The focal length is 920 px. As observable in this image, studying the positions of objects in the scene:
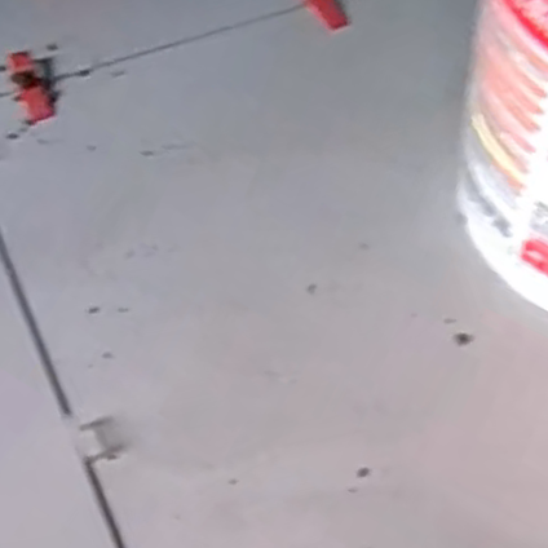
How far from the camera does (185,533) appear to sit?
0.580 m

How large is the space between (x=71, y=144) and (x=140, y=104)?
7.6 cm

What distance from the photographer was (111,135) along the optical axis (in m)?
0.802

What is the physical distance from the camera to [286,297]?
27.24 inches

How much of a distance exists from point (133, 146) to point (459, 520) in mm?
418

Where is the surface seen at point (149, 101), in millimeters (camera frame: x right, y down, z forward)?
(-111, -153, 836)

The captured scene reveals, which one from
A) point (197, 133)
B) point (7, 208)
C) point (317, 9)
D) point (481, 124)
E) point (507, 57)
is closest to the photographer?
point (507, 57)

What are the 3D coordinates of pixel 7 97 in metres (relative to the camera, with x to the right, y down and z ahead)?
(-0.234, -0.155, 0.831)

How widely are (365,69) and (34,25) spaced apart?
324 mm

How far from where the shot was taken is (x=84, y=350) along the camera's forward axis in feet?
2.157

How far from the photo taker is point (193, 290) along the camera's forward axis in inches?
27.76

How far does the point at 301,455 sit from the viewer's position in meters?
0.604

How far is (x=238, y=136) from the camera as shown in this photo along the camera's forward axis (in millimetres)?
817

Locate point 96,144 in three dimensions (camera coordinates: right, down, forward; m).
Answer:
(-0.150, -0.109, 0.792)

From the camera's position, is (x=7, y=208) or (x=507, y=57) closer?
(x=507, y=57)

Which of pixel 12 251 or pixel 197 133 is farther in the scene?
pixel 197 133

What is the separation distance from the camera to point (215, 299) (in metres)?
0.698

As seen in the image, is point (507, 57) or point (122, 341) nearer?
point (507, 57)

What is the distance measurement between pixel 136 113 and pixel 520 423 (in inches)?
16.86

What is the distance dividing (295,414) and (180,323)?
0.117 m

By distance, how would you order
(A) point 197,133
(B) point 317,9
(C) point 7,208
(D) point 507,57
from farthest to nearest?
(B) point 317,9 → (A) point 197,133 → (C) point 7,208 → (D) point 507,57

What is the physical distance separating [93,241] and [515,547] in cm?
38.6

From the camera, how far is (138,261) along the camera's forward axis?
71.9cm
